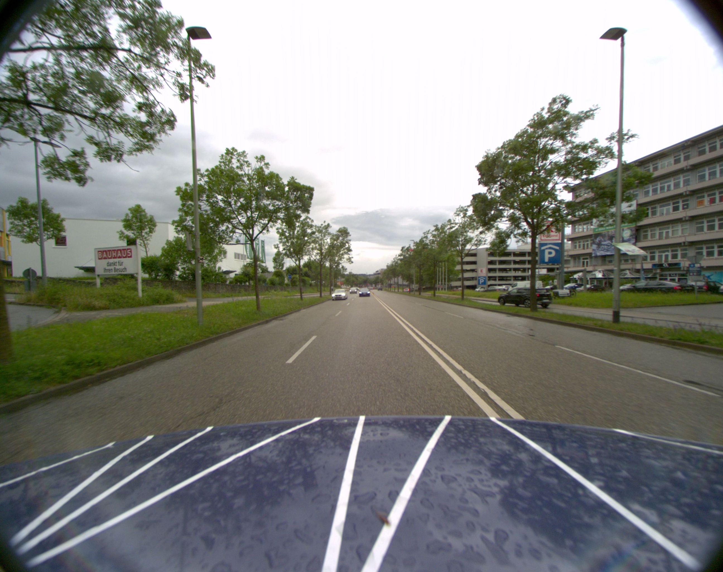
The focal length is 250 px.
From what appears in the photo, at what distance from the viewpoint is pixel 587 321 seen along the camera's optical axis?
1099 centimetres

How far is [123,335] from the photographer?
696cm

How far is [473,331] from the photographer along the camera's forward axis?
9.40 meters

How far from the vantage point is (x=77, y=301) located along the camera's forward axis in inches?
415

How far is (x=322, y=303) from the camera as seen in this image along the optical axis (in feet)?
91.7

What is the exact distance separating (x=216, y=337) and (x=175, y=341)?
1.42 metres

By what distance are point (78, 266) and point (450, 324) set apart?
1602 inches

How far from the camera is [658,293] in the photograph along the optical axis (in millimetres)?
19585

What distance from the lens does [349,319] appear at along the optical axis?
1306cm

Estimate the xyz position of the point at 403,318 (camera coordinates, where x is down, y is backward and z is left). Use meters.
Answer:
(1.51, -12.79, -2.04)

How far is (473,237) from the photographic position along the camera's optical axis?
2545 centimetres

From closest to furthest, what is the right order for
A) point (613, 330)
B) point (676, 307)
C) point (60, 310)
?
point (613, 330) → point (60, 310) → point (676, 307)

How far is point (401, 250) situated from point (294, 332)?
118ft

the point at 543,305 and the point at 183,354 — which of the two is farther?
the point at 543,305

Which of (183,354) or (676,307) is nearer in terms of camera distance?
(183,354)

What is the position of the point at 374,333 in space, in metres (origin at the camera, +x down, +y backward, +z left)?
(1.58, -9.08, -0.42)

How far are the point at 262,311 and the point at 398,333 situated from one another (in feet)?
30.8

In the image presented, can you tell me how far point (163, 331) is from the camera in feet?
25.7

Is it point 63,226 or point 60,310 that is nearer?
point 60,310

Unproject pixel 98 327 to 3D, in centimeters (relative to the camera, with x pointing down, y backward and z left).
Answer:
(109, -722, 754)

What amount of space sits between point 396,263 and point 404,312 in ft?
179

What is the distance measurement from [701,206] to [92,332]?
74.4 meters

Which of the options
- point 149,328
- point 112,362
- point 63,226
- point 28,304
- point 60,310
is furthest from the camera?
point 63,226
